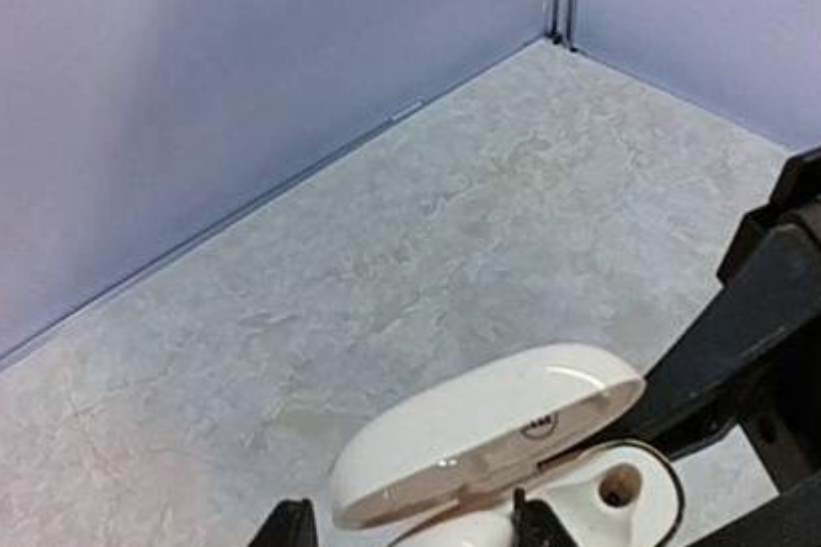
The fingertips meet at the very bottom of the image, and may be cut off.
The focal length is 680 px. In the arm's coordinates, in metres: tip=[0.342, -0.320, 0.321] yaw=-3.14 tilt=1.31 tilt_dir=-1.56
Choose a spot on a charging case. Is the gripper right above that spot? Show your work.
Charging case: at (439, 465)
Spot straight below the gripper: (411, 540)
Gap right in the image ≈ 0.004 m
Gap up in the image ≈ 0.008 m
Image right, in the arm's axes = (cos(yaw), sin(yaw)) = (cos(-3.14), sin(-3.14)) = (-1.000, -0.002)
Image up, in the arm's axes = (-sin(yaw), cos(yaw)) = (0.002, -1.000)
Move = gap right × image right + gap up × image up = 0.004 × (-1.000, -0.002) + 0.008 × (0.002, -1.000) = (-0.004, -0.008) m
Goal = tip + move = (0.342, -0.320) + (-0.004, -0.008) = (0.338, -0.328) m
Length of the move = √((-0.004)² + (-0.008)²) = 0.009 m
Lined up (within 0.02 m)? 0.009 < 0.02, so yes
